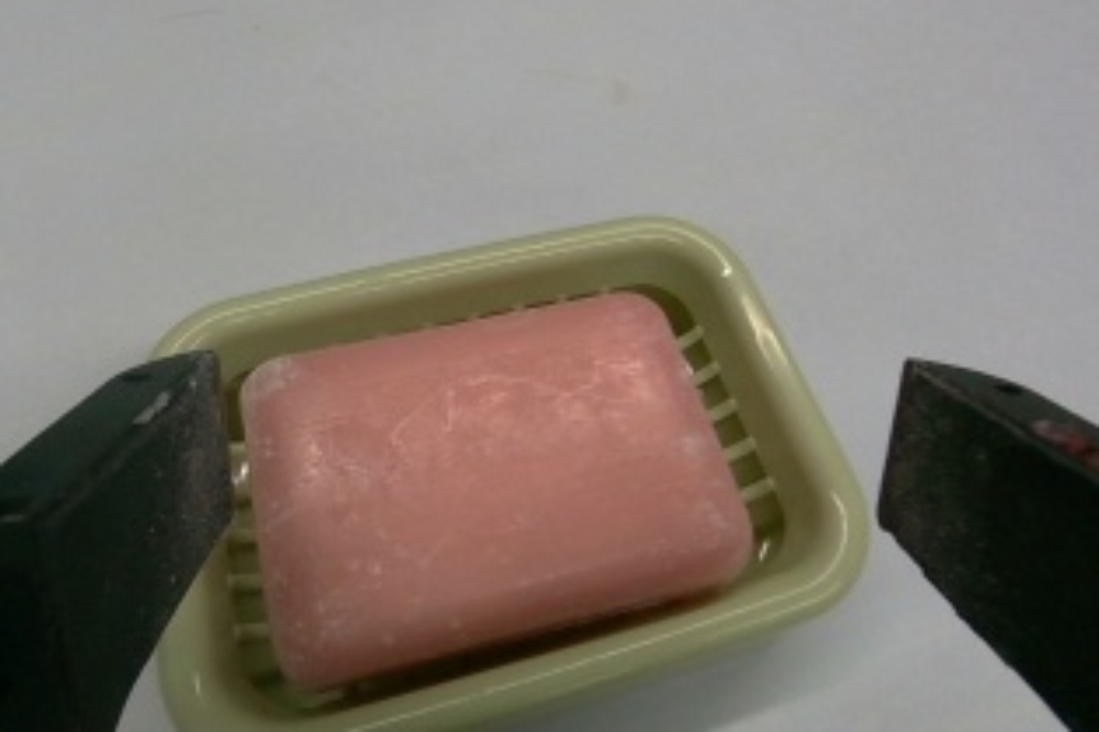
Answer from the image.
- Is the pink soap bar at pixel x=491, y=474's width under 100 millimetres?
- Yes
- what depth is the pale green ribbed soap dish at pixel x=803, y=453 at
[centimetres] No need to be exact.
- Approximately 14 centimetres.
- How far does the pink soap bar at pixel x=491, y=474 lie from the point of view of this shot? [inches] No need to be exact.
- The camera is 5 inches from the pink soap bar at pixel x=491, y=474.
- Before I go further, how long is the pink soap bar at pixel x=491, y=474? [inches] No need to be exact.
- It comes to about 3 inches.
